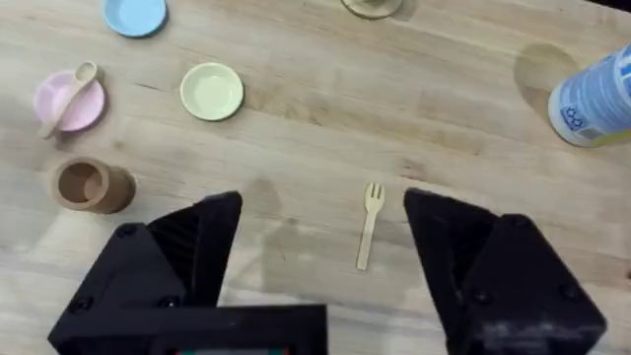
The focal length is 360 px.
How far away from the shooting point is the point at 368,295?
17.88 inches

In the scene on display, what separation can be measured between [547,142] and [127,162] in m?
0.58

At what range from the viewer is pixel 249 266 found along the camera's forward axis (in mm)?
443

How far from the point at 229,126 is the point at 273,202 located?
0.12 metres

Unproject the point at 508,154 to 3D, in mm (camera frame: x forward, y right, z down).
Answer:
(518, 270, -26)

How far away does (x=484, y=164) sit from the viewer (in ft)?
1.67

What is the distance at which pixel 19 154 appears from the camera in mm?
434

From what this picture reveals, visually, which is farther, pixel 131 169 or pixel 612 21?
pixel 612 21

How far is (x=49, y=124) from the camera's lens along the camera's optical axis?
0.43m

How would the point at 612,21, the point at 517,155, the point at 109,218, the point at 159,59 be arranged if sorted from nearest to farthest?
the point at 109,218
the point at 159,59
the point at 517,155
the point at 612,21

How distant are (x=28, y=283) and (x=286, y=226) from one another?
299 millimetres

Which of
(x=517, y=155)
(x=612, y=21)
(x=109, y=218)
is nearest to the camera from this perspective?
(x=109, y=218)

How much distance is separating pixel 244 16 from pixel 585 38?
0.54m

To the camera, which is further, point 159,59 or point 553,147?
point 553,147

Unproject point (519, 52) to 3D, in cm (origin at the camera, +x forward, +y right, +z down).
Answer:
(55.4, 30.6, -18.4)

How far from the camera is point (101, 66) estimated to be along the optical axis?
468 mm

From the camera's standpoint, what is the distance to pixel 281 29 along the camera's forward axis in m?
0.51

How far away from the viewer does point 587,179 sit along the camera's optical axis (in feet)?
1.73

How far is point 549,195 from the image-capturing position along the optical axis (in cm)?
51.4

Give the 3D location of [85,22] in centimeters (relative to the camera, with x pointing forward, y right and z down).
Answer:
(47.6, -31.1, -19.9)

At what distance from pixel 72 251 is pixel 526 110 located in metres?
0.64

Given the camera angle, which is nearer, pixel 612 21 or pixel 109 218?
pixel 109 218

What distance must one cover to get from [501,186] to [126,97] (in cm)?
51.9
